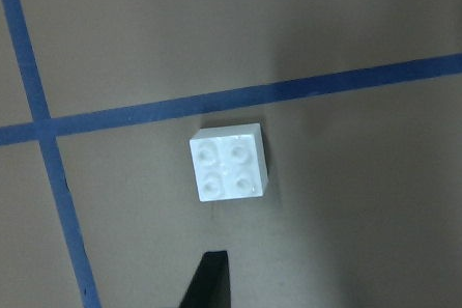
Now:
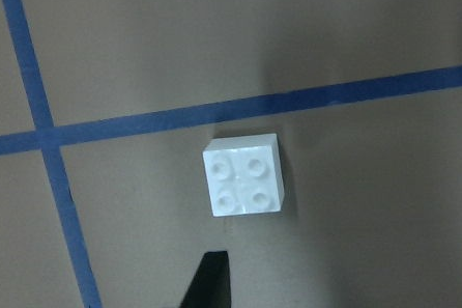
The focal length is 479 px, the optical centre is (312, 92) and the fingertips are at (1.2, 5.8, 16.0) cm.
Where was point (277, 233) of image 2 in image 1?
[260, 218]
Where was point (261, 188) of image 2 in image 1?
[244, 174]
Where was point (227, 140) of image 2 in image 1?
[213, 129]
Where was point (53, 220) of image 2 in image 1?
[50, 208]
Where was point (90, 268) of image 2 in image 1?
[86, 255]
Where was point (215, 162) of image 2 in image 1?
[201, 149]
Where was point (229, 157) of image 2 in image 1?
[214, 145]
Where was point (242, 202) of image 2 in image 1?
[227, 188]
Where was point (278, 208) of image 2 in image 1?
[260, 193]
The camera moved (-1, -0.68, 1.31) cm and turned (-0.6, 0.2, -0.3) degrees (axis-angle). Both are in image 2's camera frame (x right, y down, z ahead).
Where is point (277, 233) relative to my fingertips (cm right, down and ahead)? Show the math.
Same point in image 1: (260, 218)
Lens distortion: small
Without the rotation = (260, 218) rotated by (0.6, -0.2, 0.3) degrees = (258, 212)
Parallax in y = 212 - 233 = -21 px
Pixels from centre = 212 - 92 = 120 px
Depth = (focal length * move down - pixels from centre * move ahead) / parallax = (479 * (-0.68) - 120 * 1.31) / (-21) = (-325.72 - 157.2) / (-21) = -482.92 / (-21) = 23.0 cm
Right of the camera = (x - centre x) * depth / focal length = (277 - 312) * 23.0 / 479 = -1.7 cm
Down from the camera = (y - centre y) * depth / focal length = (233 - 92) * 23.0 / 479 = 6.8 cm
From the fingertips = (right, down, depth) - fingertips = (-1.7, 6.8, 23.0) - (1.2, 5.8, 16.0) = (-2.9, 1.0, 7.0) cm
Between the fingers? no
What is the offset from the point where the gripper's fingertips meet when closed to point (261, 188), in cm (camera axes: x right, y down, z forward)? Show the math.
Same point in image 1: (244, 174)
Lens distortion: small
Without the rotation = (244, 174) rotated by (0.6, -0.2, 0.3) degrees = (242, 169)
Parallax in x = 242 - 261 = -19 px
Pixels from centre = 242 - 312 = -70 px
Depth = (focal length * move right - pixels from centre * move ahead) / parallax = (479 * (-1) - (-70) * 1.31) / (-19) = (-479 - (-91.7)) / (-19) = -387.3 / (-19) = 20.4 cm
Right of the camera = (x - centre x) * depth / focal length = (261 - 312) * 20.4 / 479 = -2.2 cm
Down from the camera = (y - centre y) * depth / focal length = (188 - 92) * 20.4 / 479 = 4.1 cm
From the fingertips = (right, down, depth) - fingertips = (-2.2, 4.1, 20.4) - (1.2, 5.8, 16.0) = (-3.4, -1.7, 4.4) cm
Between the fingers? no
